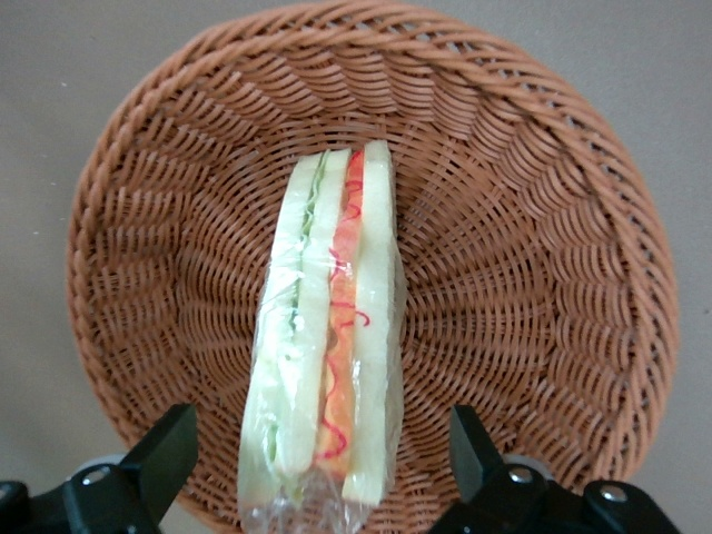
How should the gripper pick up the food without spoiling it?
Grip it gently across its sides, because squeezing hard could squash the soft bread and push out the filling.
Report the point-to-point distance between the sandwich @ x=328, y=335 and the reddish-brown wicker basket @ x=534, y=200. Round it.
~0.12 m
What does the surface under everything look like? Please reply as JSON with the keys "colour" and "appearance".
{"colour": "grey", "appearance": "plain and mostly smooth, with a few tiny pale specks"}
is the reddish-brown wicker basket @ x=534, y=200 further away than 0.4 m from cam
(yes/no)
No
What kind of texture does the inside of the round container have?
It has a woven, wicker-like texture with strands running around spokes that spread from the middle.
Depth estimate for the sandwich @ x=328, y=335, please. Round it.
~0.16 m
